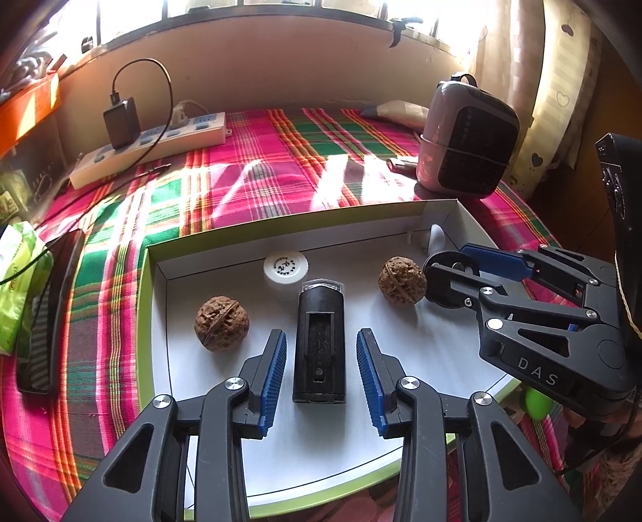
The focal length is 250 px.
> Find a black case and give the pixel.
(x=318, y=344)
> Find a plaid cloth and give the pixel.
(x=249, y=168)
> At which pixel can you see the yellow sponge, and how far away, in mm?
Yellow sponge not visible
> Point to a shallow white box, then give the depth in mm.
(x=161, y=305), 128 millimetres
